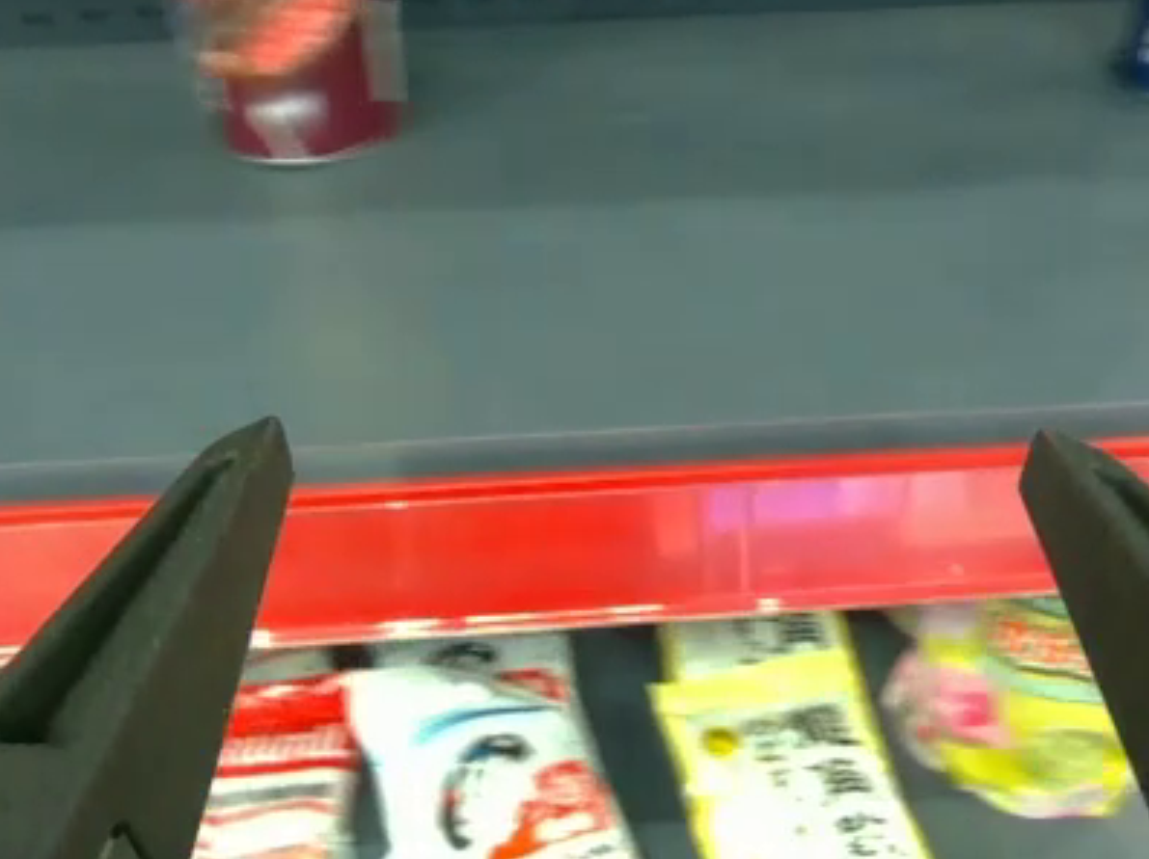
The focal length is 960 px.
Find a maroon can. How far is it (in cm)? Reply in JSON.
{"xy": [287, 24], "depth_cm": 30.9}
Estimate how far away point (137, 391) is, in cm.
24.7
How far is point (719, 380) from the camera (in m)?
0.245
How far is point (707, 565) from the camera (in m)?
0.230
